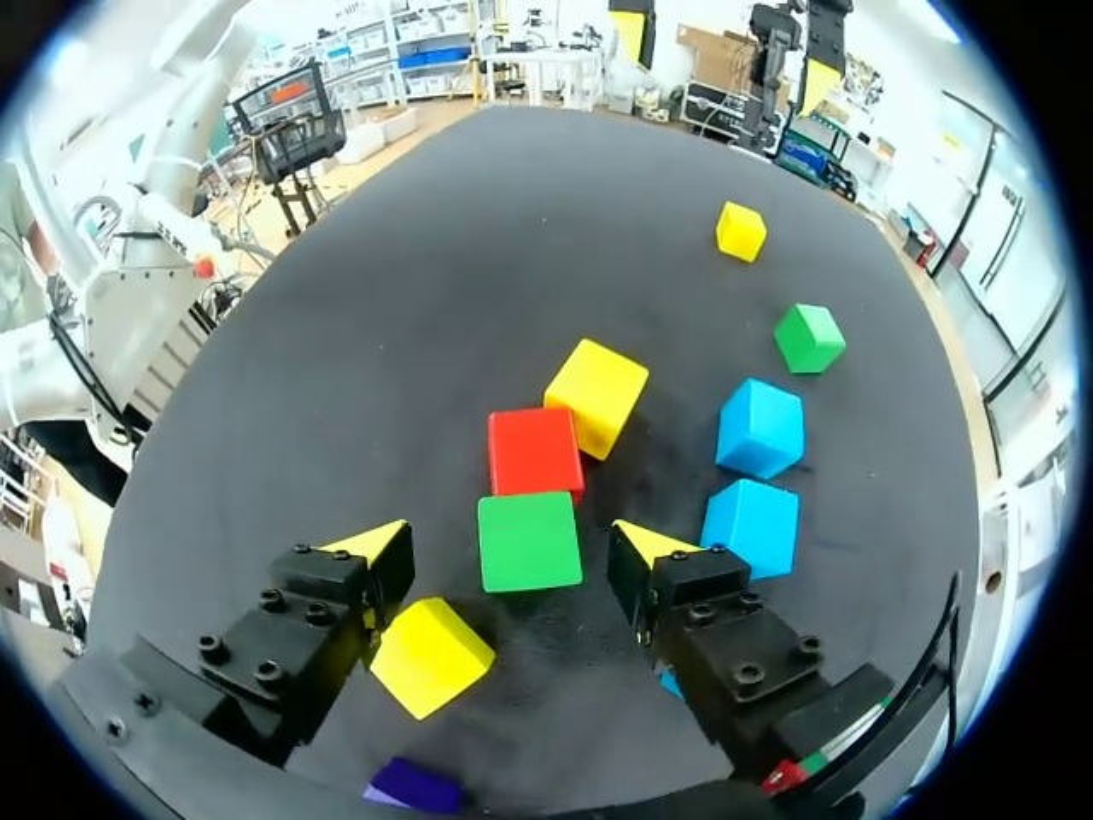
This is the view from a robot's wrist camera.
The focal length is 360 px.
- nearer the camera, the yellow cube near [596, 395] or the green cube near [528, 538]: The green cube
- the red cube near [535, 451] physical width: 3.0 centimeters
